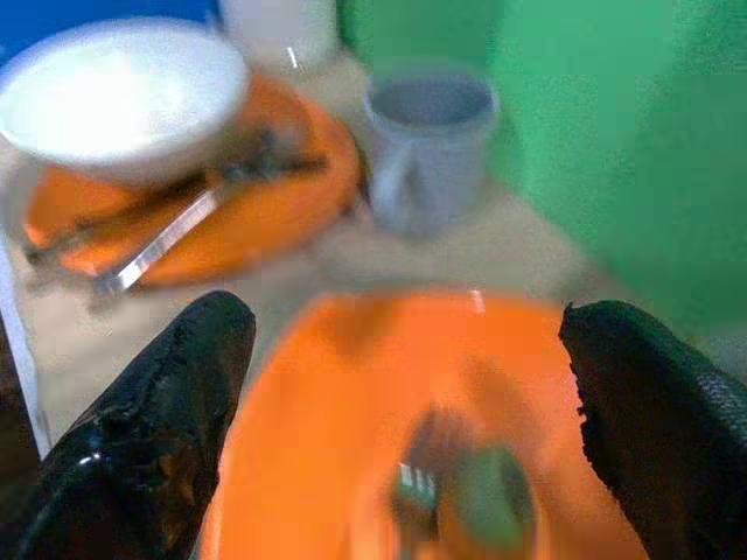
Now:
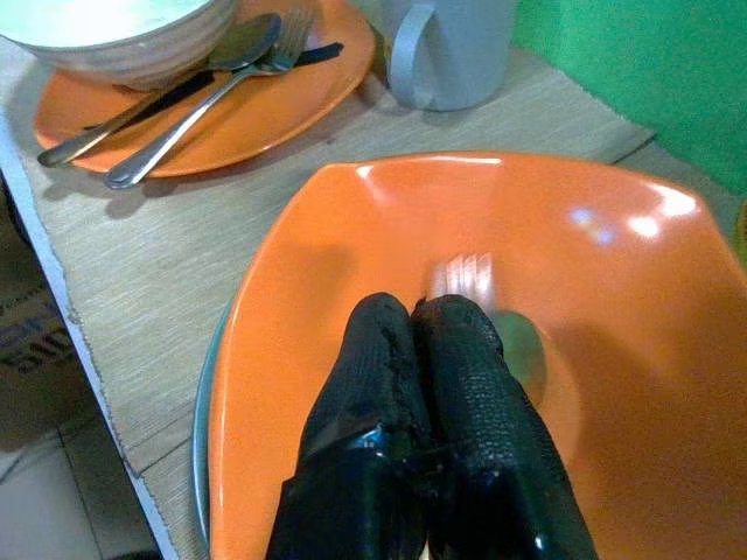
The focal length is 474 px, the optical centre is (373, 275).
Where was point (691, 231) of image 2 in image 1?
hidden
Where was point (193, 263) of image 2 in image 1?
hidden
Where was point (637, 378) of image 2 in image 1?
out of view
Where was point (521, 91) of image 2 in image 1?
[491, 215]
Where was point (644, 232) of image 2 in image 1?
hidden
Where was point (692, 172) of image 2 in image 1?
hidden
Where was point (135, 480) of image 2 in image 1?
out of view
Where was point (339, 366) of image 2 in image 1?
on the gripper
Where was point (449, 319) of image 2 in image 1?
on the gripper
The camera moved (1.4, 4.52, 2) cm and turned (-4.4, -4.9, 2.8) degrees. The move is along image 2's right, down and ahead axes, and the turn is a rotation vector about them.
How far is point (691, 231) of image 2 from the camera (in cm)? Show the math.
Same point in image 1: hidden, so can't triangulate
Estimated depth ~ 17.7 cm
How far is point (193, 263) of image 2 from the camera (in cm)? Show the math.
Same point in image 1: hidden, so can't triangulate
Estimated depth ~ 25.5 cm
